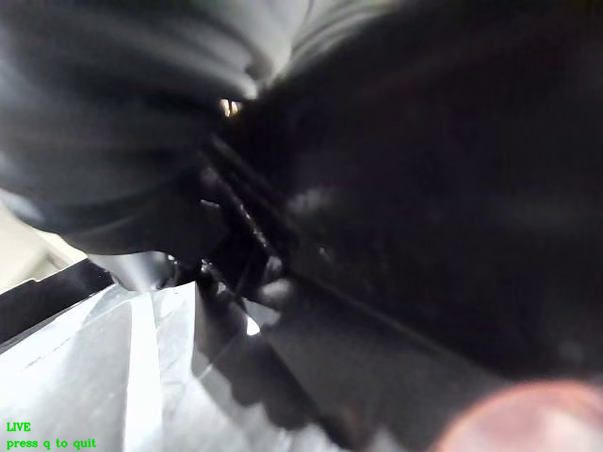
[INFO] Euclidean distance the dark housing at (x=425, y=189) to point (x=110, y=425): 8.8cm.
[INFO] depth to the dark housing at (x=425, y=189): 6.7cm.
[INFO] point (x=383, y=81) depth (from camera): 6.2cm.
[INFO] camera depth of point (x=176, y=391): 6.6cm.
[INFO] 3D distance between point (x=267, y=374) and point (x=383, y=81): 7.0cm.
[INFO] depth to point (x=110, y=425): 6.0cm.
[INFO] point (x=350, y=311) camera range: 7.4cm.
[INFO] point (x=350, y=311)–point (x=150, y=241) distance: 5.1cm.
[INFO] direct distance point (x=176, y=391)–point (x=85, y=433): 2.2cm.
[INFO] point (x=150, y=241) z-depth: 6.0cm.
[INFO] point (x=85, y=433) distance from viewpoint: 6.3cm.
